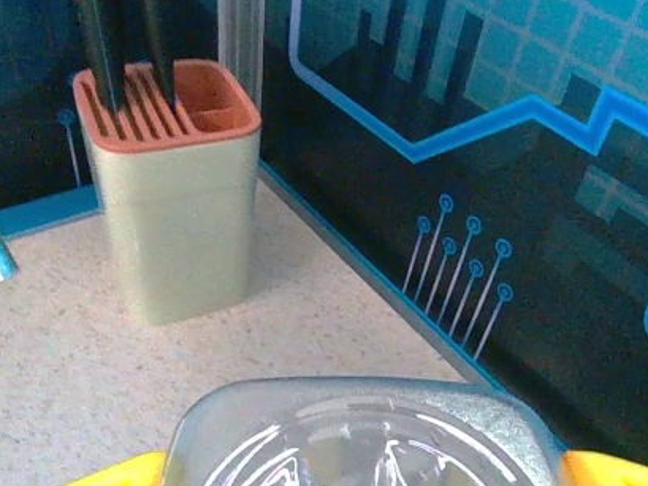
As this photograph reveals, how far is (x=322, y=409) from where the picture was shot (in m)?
0.090

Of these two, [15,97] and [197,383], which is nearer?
[197,383]

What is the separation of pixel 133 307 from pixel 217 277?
8.2 centimetres

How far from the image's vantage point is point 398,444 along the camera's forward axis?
0.285ft

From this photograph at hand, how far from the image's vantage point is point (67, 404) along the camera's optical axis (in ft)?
1.720

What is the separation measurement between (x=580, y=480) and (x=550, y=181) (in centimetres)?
42.9

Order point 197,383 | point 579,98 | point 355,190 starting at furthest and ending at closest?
point 355,190, point 197,383, point 579,98

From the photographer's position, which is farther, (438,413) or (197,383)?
(197,383)

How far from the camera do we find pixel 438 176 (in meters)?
0.581

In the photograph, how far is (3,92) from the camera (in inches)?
25.31

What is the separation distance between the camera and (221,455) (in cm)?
8.6

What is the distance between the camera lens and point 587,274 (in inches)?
18.77

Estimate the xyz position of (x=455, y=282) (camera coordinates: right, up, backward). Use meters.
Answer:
(0.130, -0.039, -0.606)

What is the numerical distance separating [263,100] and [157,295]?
0.328 m

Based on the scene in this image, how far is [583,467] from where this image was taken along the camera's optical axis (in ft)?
0.272

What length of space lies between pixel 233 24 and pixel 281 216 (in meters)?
0.228

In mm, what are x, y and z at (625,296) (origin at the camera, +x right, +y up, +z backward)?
(229, -41, -455)

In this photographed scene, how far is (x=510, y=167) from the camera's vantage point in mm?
507

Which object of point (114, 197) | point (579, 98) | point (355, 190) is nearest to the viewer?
point (579, 98)

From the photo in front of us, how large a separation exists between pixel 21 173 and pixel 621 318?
62.7 cm

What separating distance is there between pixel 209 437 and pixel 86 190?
2.335ft

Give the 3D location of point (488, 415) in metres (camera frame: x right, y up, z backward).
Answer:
(0.024, -0.026, -0.090)

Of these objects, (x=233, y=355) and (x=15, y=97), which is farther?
(x=15, y=97)
